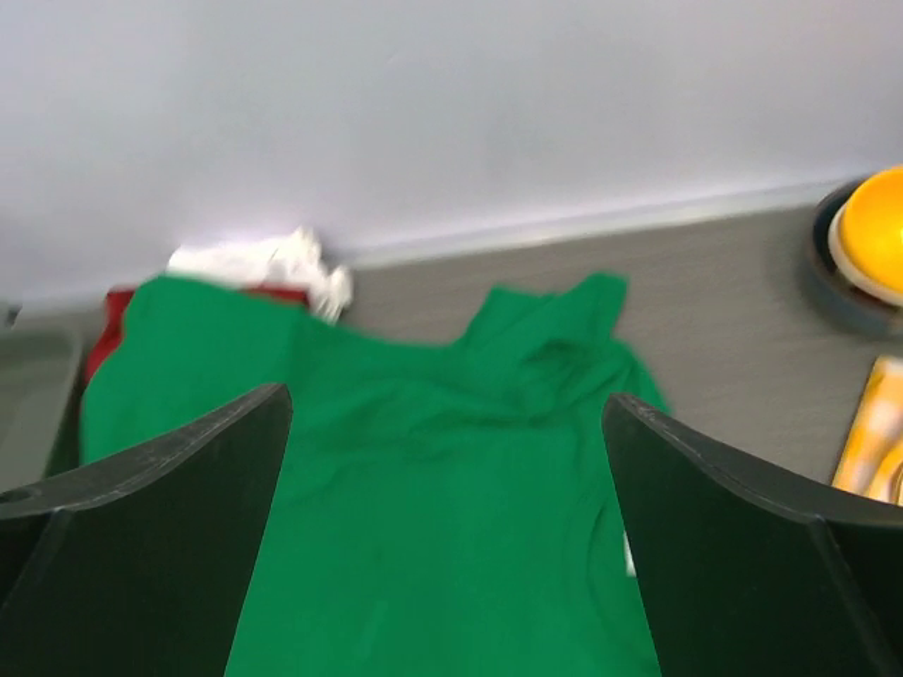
Prompt: how far ahead of the gripper tips is the bright green cloth t-shirt at pixel <443, 539> along its axis
Measure in millimetres. Return JSON.
Response: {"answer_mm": 84}

